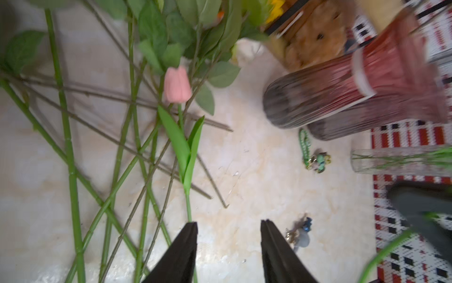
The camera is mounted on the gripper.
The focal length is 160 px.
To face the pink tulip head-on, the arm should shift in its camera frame up.
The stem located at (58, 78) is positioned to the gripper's left.
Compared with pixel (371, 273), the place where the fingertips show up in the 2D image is higher.
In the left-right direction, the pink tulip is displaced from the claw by 64 millimeters to the left.
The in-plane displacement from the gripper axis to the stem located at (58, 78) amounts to 190 millimeters to the left and 65 millimeters up.
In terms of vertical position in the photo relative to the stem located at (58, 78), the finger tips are further down.
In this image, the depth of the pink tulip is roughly 201 millimeters.
